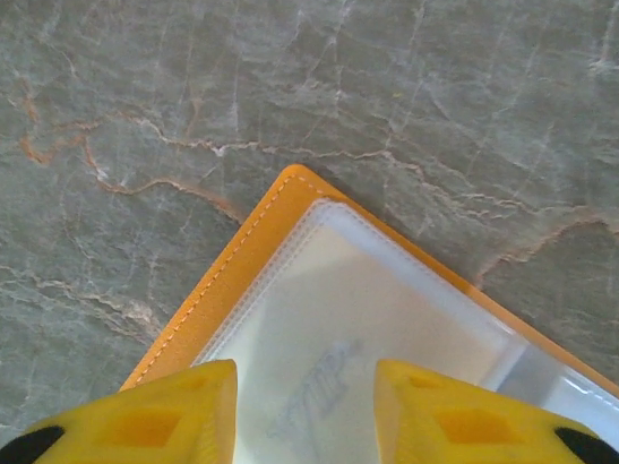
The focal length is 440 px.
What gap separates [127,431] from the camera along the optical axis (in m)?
0.072

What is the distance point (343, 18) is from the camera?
0.132 meters

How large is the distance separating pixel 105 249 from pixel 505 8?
13.8 cm

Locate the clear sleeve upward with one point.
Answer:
[346, 320]

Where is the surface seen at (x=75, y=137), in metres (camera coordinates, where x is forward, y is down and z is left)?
(0.143, -0.031, 0.077)

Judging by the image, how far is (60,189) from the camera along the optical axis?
0.463ft

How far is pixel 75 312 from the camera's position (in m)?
0.135

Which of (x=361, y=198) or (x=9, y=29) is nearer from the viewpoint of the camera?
(x=361, y=198)

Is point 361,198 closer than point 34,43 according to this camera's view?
Yes

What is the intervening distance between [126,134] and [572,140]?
0.429ft

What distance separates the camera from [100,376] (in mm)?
131

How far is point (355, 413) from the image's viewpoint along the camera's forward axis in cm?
11.1

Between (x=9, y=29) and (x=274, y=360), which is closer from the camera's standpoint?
(x=274, y=360)

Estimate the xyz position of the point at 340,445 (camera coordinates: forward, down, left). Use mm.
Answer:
(111, 53, -8)

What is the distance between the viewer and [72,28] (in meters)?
0.148

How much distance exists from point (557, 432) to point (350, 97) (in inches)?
3.80

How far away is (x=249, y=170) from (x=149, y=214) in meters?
0.034

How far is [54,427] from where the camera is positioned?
6.5 centimetres
